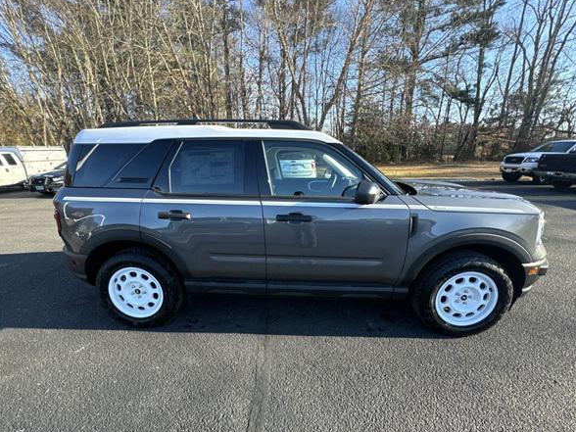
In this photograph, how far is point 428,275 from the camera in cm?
281

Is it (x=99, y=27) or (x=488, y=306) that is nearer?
(x=488, y=306)

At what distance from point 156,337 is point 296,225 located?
164cm

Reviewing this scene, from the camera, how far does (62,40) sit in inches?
722

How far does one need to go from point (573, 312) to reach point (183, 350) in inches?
151

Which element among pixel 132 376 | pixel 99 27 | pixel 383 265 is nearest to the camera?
pixel 132 376

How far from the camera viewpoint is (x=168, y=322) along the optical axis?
304cm

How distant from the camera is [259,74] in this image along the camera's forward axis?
19846 millimetres

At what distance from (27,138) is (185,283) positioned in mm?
26867

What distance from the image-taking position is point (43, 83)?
1980 centimetres

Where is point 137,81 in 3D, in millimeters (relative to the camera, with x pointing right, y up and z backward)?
(-8918, 7938, -18740)

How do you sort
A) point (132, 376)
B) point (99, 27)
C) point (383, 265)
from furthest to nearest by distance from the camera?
point (99, 27) > point (383, 265) > point (132, 376)

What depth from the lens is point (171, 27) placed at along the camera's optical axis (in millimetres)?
17720

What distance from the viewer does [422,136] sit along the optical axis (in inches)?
1071

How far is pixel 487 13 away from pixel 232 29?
19.3 metres

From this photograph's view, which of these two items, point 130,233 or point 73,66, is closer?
point 130,233

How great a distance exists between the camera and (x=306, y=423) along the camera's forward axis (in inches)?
77.0

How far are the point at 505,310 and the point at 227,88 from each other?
20.1 m

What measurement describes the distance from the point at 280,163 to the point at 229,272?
3.66 feet

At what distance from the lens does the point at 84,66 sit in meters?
19.1

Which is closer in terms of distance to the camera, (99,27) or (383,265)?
(383,265)

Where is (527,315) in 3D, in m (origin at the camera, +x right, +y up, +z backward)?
(2.36, -0.99, -3.17)

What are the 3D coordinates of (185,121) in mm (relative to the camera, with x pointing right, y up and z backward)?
(-1048, 959, -3236)
